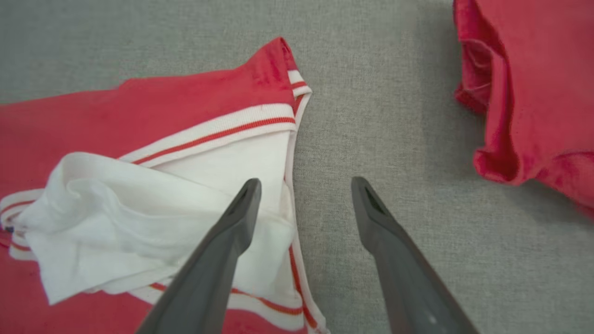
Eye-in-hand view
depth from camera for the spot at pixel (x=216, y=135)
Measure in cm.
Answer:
Roughly 12.6cm from the viewpoint.
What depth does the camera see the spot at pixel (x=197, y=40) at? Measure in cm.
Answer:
About 16.4cm.
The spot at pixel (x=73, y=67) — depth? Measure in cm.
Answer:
The spot at pixel (x=73, y=67) sits about 15.8cm away.
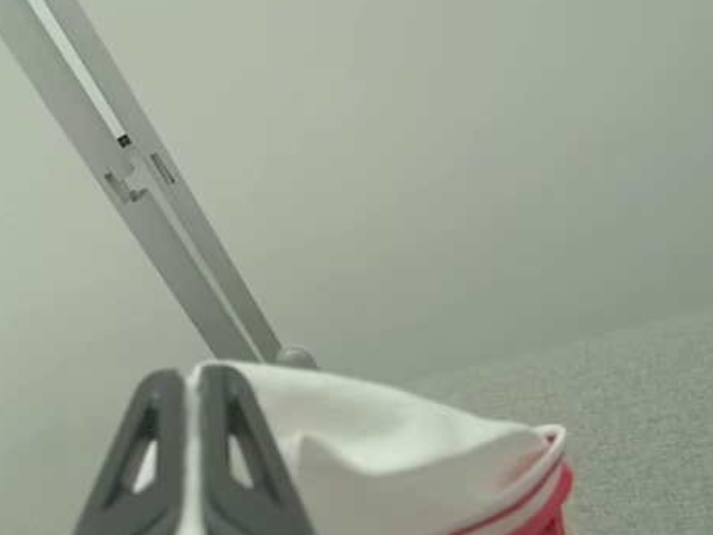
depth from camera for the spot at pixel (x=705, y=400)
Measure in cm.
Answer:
Roughly 41.3cm from the viewpoint.
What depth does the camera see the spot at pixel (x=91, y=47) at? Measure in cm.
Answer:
About 68.3cm.
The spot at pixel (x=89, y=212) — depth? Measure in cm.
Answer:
The spot at pixel (x=89, y=212) sits about 77.4cm away.
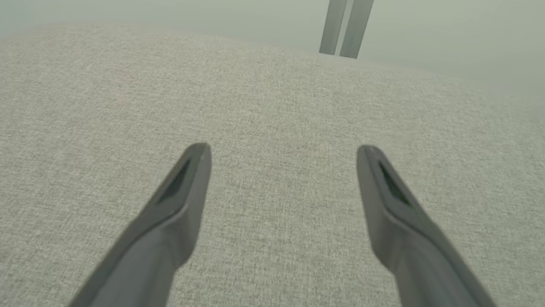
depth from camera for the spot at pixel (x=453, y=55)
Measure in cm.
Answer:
Roughly 72.0cm from the viewpoint.
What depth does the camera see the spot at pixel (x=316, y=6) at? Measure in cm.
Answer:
About 68.2cm.
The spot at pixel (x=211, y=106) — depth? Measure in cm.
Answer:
The spot at pixel (x=211, y=106) sits about 30.2cm away.
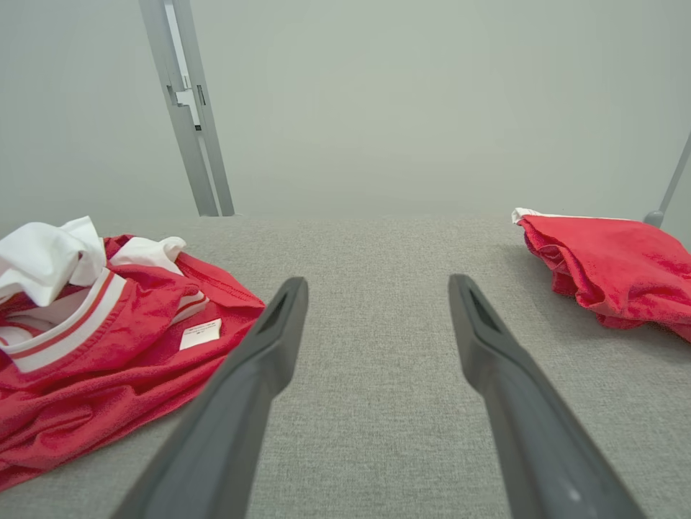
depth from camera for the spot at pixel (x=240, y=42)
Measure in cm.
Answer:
Roughly 62.7cm from the viewpoint.
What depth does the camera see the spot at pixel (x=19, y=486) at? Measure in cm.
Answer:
About 18.6cm.
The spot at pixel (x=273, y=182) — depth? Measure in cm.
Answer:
The spot at pixel (x=273, y=182) sits about 76.2cm away.
